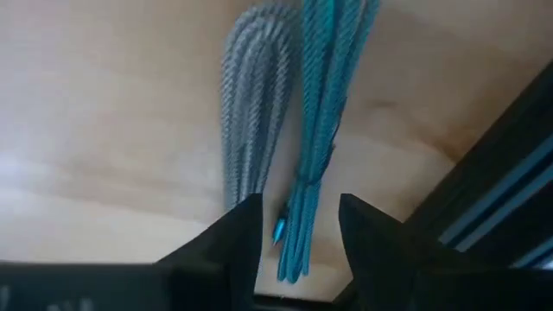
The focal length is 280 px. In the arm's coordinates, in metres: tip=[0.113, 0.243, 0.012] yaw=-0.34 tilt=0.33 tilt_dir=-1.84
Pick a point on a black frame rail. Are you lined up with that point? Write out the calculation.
Black frame rail: pixel (483, 191)
Where the gripper would land: (298, 163)
Offset right in the picture ≈ 0.083 m
Offset up in the picture ≈ -0.008 m
Picture right, in the arm's axes = (cos(yaw), sin(yaw)) = (cos(-0.34), sin(-0.34)) = (0.943, -0.333)
Picture up, in the arm's axes = (-sin(yaw), cos(yaw)) = (0.333, 0.943)
Move = offset right × picture right + offset up × picture up = 0.083 × (0.943, -0.333) + (-0.008) × (0.333, 0.943) = (0.076, -0.035) m
Target = tip + move = (0.113, 0.243) + (0.076, -0.035) = (0.189, 0.208) m
Distance to move = √(0.076² + (-0.035)²) = 0.084 m
Lined up (within 0.02 m)? 0.084 ≥ 0.02, so no
